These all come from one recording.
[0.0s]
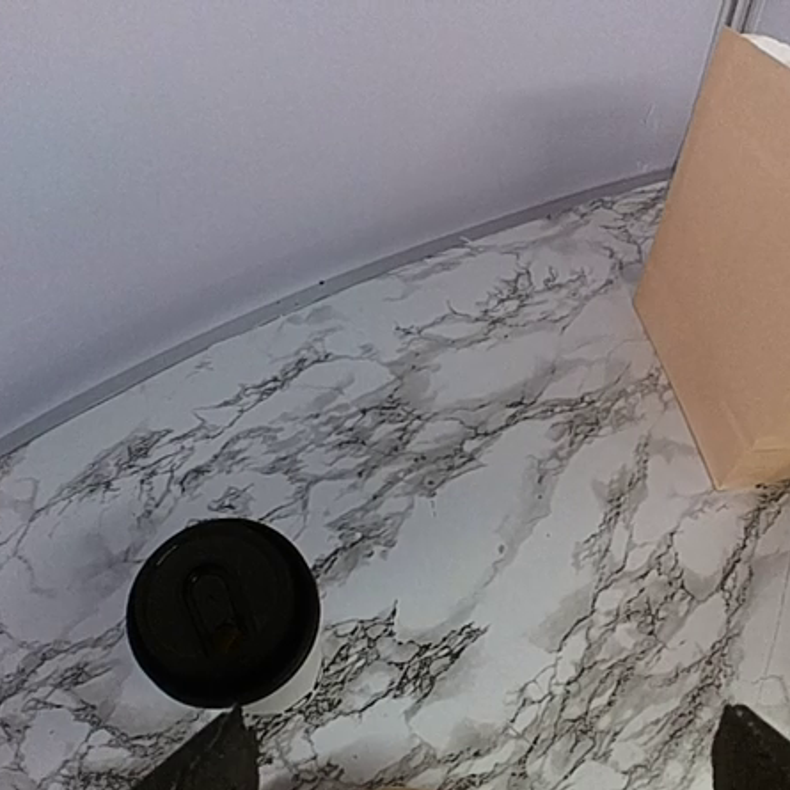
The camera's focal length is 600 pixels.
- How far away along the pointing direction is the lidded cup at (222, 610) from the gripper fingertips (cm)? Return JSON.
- {"answer_cm": 11.5}
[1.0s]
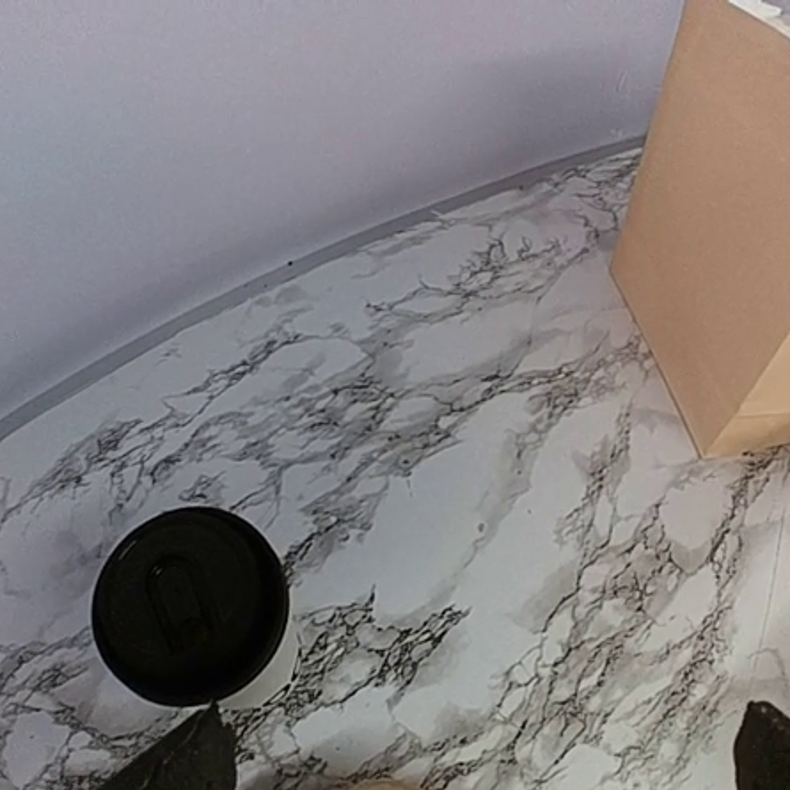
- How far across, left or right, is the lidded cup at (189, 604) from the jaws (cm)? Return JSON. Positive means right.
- {"right_cm": -11.6}
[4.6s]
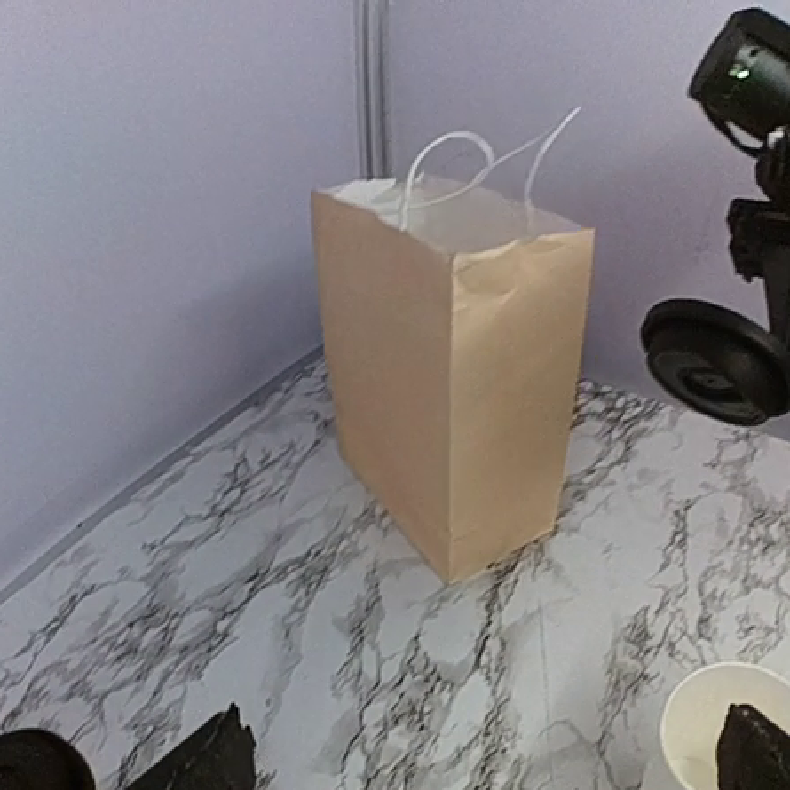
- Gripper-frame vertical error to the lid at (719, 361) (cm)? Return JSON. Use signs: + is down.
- {"down_cm": -1.5}
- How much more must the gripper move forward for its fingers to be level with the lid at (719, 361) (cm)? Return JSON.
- {"answer_cm": 17.7}
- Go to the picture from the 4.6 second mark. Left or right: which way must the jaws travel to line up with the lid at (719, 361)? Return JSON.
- {"answer": "right"}
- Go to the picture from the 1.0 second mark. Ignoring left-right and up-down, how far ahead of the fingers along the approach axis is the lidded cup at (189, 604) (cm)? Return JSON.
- {"answer_cm": 10.4}
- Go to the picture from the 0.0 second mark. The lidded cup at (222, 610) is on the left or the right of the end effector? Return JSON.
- {"answer": "left"}
